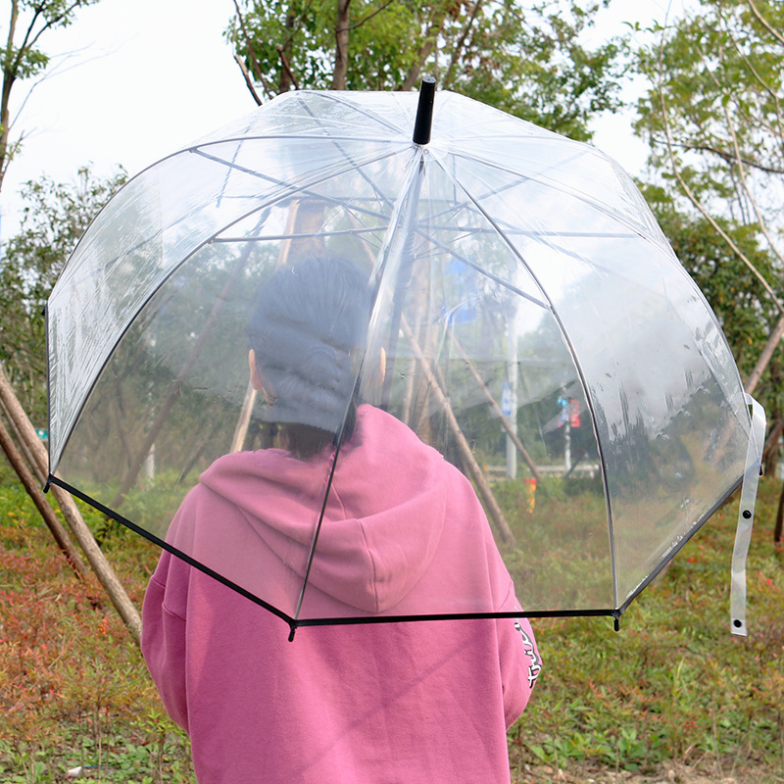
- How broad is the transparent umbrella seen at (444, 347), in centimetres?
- 77.7 centimetres.
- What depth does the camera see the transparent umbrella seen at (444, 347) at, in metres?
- 1.297 metres.
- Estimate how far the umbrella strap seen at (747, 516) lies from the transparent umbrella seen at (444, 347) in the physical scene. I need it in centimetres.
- 44.6 centimetres.
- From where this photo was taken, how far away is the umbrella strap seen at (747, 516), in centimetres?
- 147.4 centimetres.
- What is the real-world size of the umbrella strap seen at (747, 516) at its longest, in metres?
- 0.267 metres.
